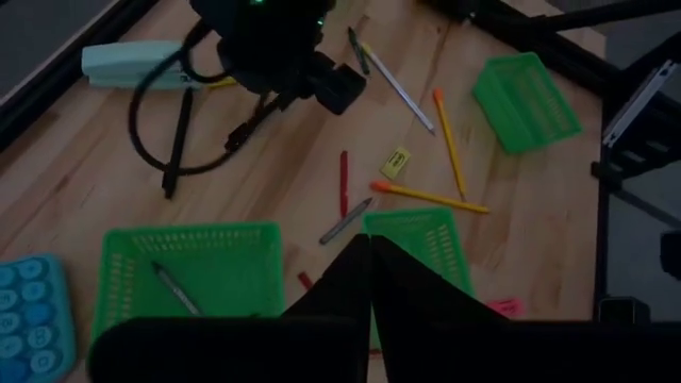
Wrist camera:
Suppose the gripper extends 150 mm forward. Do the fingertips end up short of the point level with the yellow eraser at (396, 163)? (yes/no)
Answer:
Yes
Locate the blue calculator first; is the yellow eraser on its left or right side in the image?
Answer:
Right
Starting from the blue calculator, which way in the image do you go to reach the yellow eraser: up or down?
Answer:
Up
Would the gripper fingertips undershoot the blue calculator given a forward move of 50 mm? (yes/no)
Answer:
Yes
